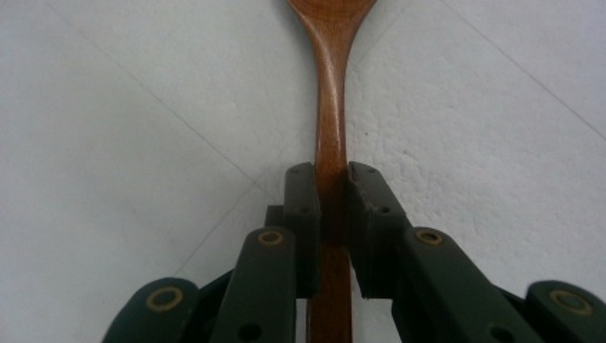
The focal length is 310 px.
How much distance lies between the surface at (509, 243) and the surface at (90, 66), point to point (cm)? Roughly is fine. Digits only. Answer: 16
Camera distance of the surface at (115, 132) (cm)? Roughly is fine. Digits only. Answer: 11
please estimate depth for the surface at (509, 243)
Use cm. Roughly is fine. Digits only. Answer: 11
